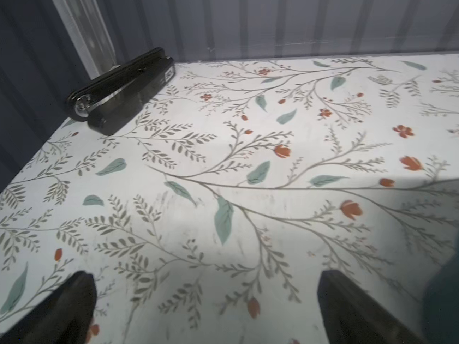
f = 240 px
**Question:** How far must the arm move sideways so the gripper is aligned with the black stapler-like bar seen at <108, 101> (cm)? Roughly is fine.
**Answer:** 11 cm to the left.

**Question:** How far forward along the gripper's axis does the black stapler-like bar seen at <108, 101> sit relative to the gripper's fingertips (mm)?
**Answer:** 216 mm.

